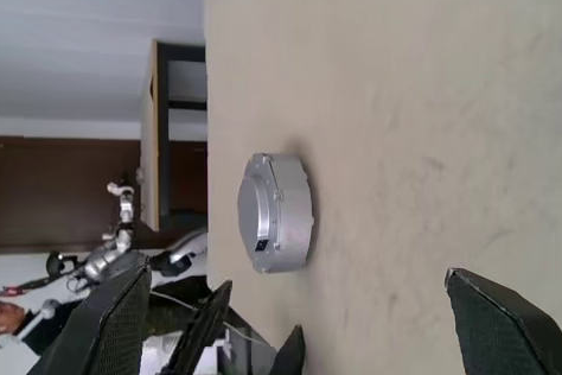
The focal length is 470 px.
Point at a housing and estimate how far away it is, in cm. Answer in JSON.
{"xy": [275, 215], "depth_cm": 32.2}
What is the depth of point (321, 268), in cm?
32.1
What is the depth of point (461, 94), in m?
0.185
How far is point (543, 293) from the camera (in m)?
0.151
